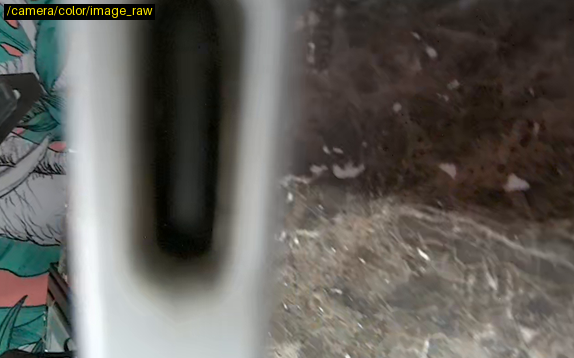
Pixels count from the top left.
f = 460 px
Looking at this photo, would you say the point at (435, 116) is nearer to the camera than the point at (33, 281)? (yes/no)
Yes
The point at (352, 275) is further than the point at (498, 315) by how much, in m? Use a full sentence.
Behind the point at (498, 315), at a greater camera distance, sits the point at (352, 275), by 0.052 meters.
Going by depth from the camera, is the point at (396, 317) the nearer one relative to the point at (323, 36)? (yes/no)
Yes
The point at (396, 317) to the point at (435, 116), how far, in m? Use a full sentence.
The point at (396, 317) and the point at (435, 116) are 0.095 meters apart.
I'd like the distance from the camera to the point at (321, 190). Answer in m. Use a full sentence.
In camera coordinates, the point at (321, 190) has a depth of 0.294 meters.
